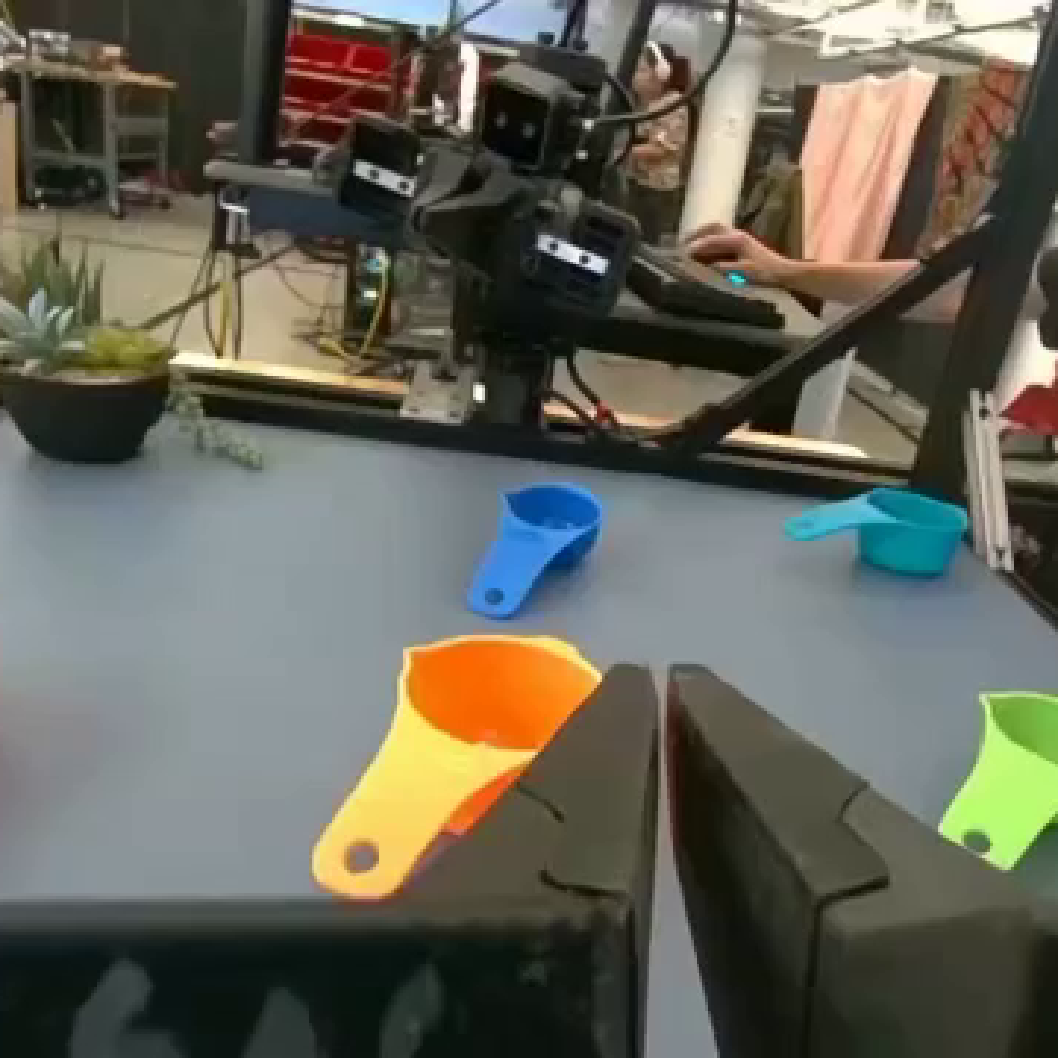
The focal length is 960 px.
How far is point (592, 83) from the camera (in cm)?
60.1
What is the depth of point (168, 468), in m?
0.613
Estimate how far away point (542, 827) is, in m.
0.068
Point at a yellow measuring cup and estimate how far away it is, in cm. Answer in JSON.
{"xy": [492, 689], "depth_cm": 37.9}
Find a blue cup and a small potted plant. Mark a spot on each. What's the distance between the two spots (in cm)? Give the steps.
Blue cup: pixel (909, 524), depth ≈ 62.7 cm
Small potted plant: pixel (86, 377), depth ≈ 57.0 cm
Difference in the image plane ≈ 52.2 cm
Depth difference = 62.7 - 57.0 = 5.7 cm
Total distance = sqrt(difference in the image plane^2 + depth difference^2) = sqrt(52.2^2 + 5.7^2) = 52.5 cm
